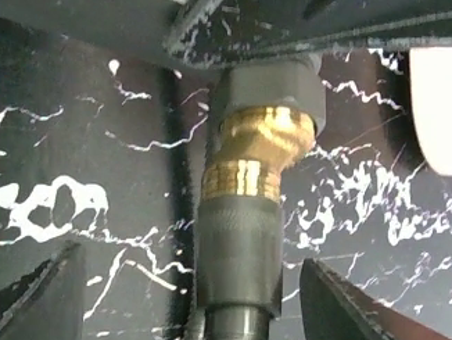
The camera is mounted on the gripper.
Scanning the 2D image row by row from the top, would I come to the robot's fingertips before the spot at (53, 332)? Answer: Yes.
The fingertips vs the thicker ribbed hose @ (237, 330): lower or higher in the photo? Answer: Higher.
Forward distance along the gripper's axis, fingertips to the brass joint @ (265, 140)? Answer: Approx. 1.5 centimetres.
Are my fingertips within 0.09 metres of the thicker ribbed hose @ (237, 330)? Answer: Yes.
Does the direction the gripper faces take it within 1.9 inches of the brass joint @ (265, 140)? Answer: Yes.
